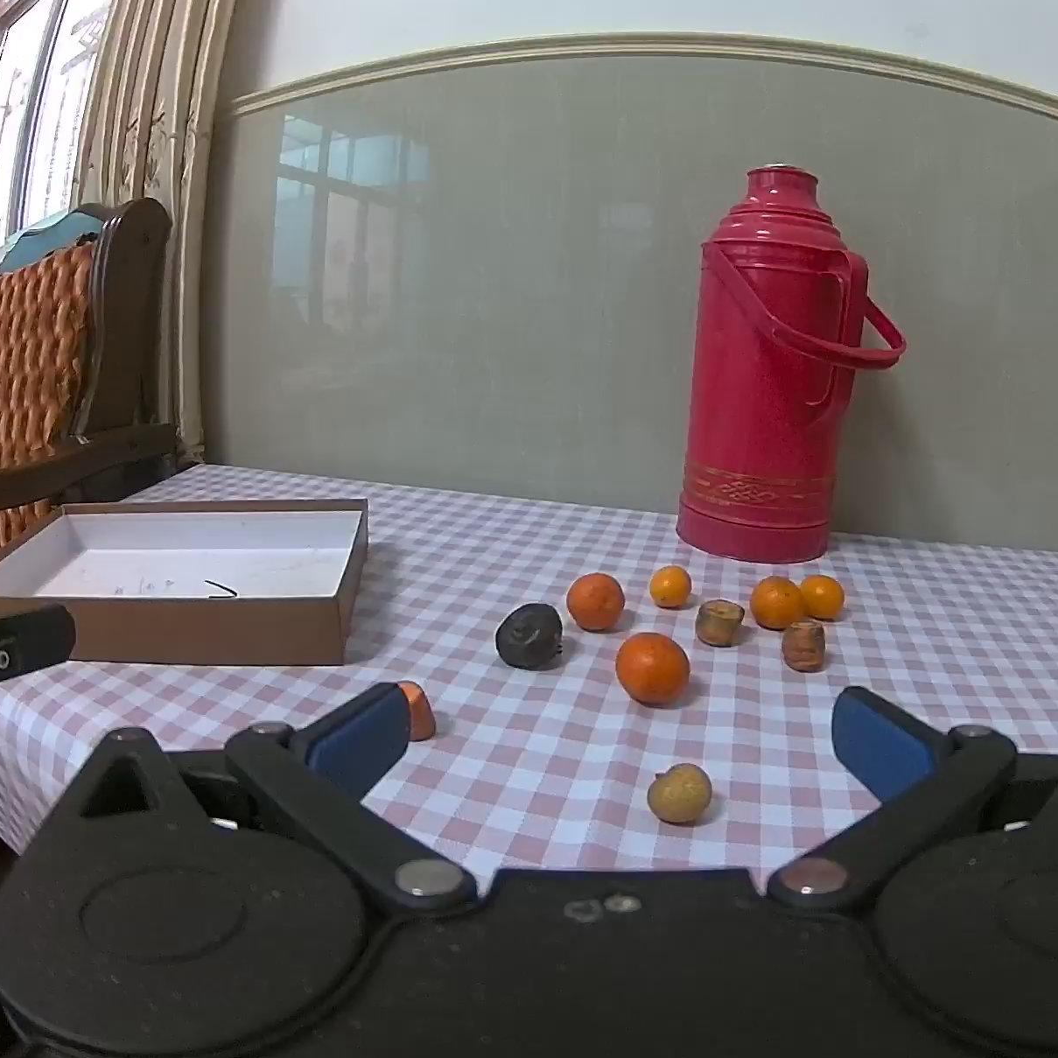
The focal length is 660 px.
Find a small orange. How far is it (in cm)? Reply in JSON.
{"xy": [651, 667], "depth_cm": 35.2}
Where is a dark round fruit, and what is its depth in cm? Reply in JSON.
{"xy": [530, 635], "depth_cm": 38.5}
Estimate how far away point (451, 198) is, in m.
0.691
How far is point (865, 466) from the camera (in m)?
0.697
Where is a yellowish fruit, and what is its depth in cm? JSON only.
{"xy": [681, 793], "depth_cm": 26.3}
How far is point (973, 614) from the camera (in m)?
0.499
